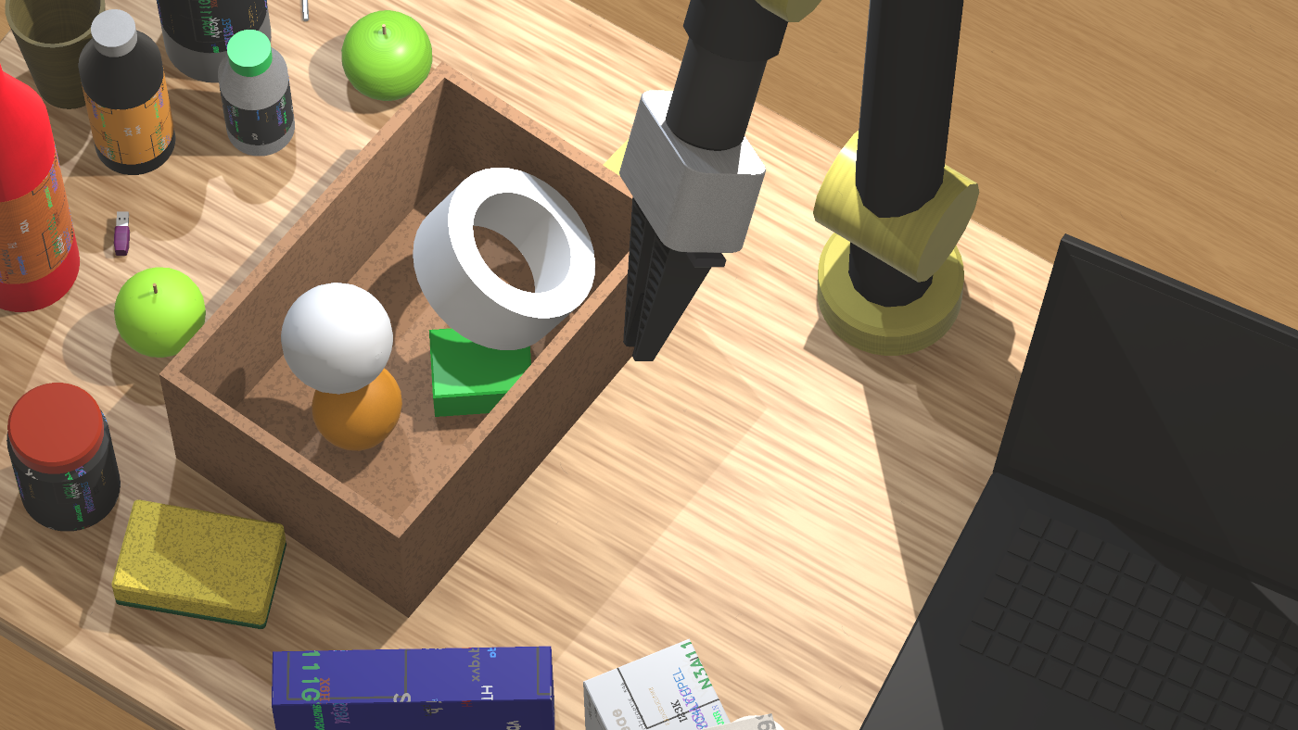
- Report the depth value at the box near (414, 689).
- 3.13 meters
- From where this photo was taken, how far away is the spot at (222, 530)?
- 3.26 meters
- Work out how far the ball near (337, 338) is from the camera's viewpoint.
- 3.21 meters
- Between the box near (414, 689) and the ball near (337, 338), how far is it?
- 0.24 meters
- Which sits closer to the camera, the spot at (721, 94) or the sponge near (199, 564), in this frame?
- the spot at (721, 94)
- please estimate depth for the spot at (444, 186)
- 3.41 meters
